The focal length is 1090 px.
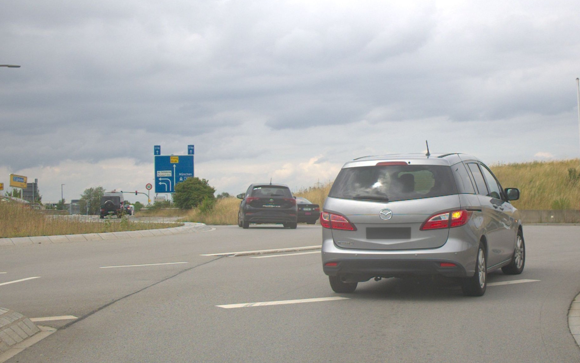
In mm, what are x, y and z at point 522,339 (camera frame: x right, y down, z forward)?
(1978, 1337, 9278)

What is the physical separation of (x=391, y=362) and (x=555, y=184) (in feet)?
161

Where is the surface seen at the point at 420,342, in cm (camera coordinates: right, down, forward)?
(110, 135, 918)

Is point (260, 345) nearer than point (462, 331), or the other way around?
point (260, 345)

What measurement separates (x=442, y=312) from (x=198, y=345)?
3.01 metres

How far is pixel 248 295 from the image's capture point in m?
12.2

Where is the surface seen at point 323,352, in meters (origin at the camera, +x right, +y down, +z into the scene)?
(0.27, 1.36, 8.75)

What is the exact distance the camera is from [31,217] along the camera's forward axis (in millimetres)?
32430

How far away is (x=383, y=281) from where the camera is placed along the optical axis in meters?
11.8

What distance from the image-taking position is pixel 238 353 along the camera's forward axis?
28.3 ft

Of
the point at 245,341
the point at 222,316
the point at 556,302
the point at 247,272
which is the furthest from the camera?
the point at 247,272

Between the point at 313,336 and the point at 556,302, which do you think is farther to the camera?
the point at 556,302

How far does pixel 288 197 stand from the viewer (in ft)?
109

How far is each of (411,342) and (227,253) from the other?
11.1 metres

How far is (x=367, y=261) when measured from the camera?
11.4m

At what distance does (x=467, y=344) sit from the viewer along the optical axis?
9136 millimetres

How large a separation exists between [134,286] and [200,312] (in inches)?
115

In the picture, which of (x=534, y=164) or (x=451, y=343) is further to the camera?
(x=534, y=164)

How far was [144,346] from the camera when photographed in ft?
29.2

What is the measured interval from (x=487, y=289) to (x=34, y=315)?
4772 millimetres

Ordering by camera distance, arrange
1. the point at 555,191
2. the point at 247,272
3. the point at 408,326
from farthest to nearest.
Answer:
the point at 555,191 > the point at 247,272 > the point at 408,326

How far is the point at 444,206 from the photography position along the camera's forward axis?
1121 cm

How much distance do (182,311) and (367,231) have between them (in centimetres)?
208
